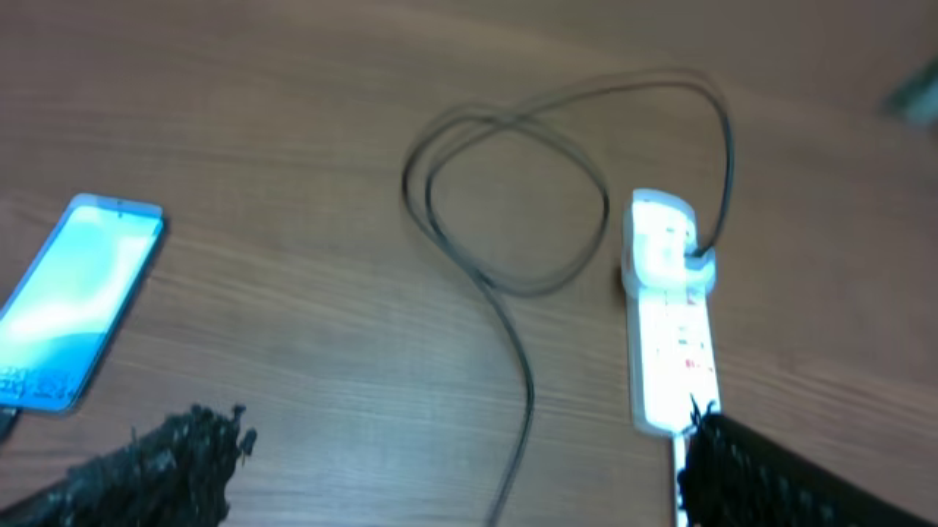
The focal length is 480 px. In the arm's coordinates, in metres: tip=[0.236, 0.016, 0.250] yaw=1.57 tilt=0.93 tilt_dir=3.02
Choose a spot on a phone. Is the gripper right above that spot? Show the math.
Phone: pixel (60, 315)
Spot straight below the gripper: (406, 491)
Error right in the picture ≈ -0.256 m
Error up in the picture ≈ 0.112 m
Picture right, in the arm's axes = (cos(yaw), sin(yaw)) = (cos(1.57), sin(1.57)) = (0.001, 1.000)
Picture up, in the arm's axes = (-sin(yaw), cos(yaw)) = (-1.000, 0.001)
Move = error right * picture right + error up * picture up = -0.256 * (0.001, 1.000) + 0.112 * (-1.000, 0.001) = (-0.112, -0.256) m
Target = tip + move = (0.236, 0.016) + (-0.112, -0.256) = (0.124, -0.240) m
Length of the move = sqrt((-0.112)^2 + (-0.256)^2) = 0.279 m
Lined up (within 0.02 m)? 0.279 >= 0.02, so no
